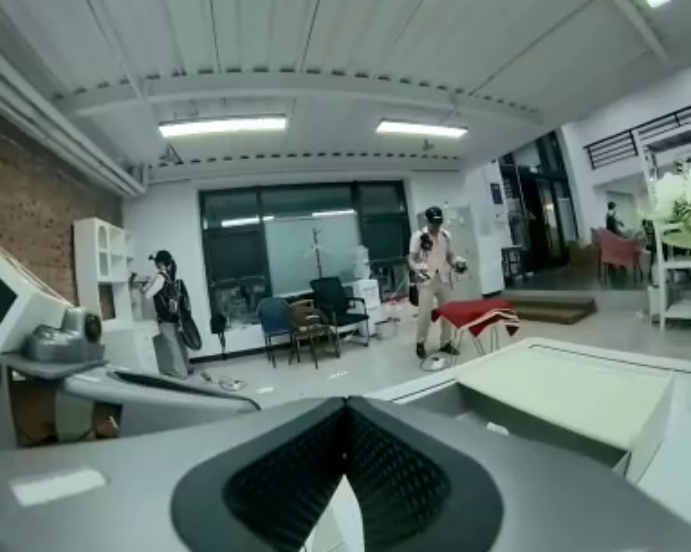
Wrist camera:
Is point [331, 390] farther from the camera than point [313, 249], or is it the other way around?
Point [313, 249]
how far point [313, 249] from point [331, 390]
~2.28 m
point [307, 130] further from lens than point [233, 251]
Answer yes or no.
No
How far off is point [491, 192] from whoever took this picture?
~4.23 m
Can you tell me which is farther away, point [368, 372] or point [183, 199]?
Point [183, 199]
